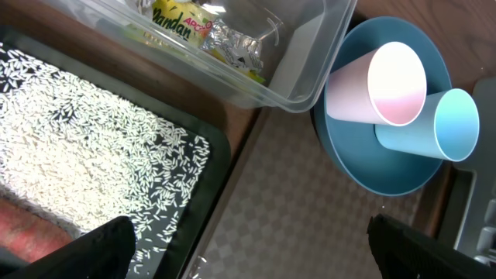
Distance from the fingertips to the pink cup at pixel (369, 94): 7 in.
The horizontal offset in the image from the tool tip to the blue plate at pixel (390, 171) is 7 in right.
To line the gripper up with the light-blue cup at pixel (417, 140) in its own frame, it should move 7 in right and 2 in down.
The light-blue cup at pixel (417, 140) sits 10 in from the gripper's fingertips.
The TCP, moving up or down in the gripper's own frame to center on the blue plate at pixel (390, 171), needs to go 4 in down.
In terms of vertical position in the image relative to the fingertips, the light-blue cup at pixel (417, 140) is further up.
